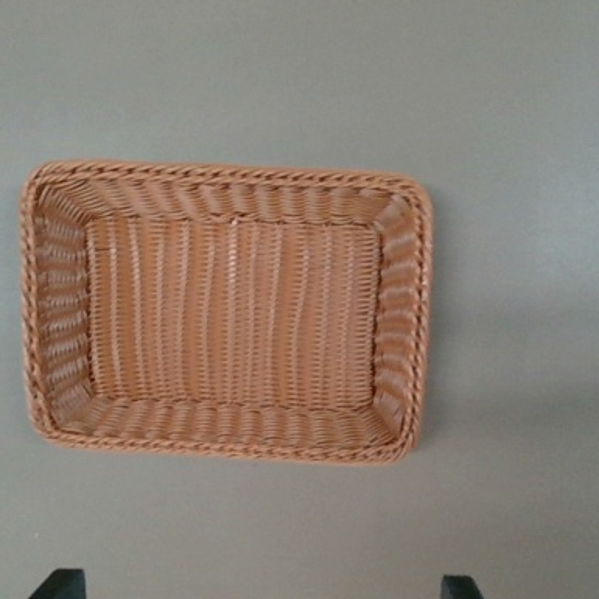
The brown basket at (x=220, y=310): how wide (meters)?
About 0.242 meters

Could you tell me how long the brown basket at (x=220, y=310) is in the real world (meters)?
About 0.343 meters

Depth to the brown basket at (x=220, y=310), please. I need it in meters.
About 0.567 meters

